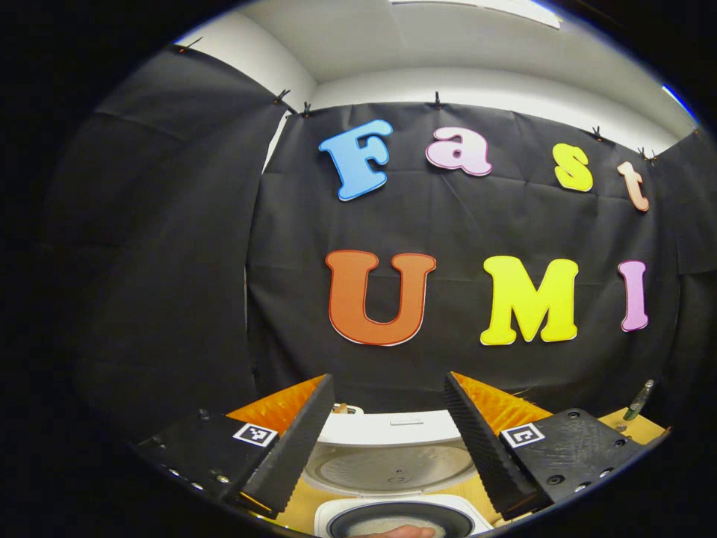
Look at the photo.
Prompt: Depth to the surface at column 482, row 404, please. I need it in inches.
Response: about 3 inches

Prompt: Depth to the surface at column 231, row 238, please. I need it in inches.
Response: about 26 inches

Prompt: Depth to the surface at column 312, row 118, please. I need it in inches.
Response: about 32 inches

